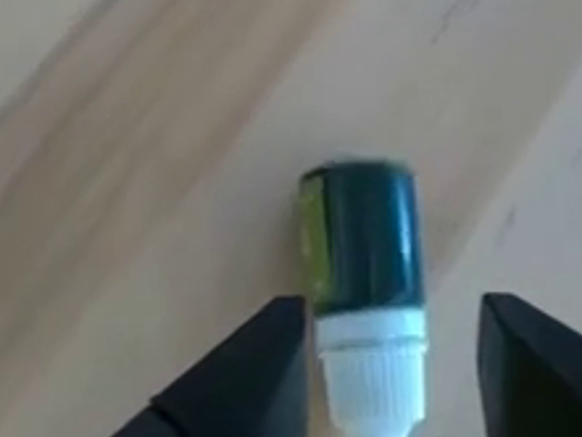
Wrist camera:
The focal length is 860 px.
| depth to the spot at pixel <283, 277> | 0.14m. |
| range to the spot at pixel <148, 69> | 0.15m. |
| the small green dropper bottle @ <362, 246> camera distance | 0.13m. |
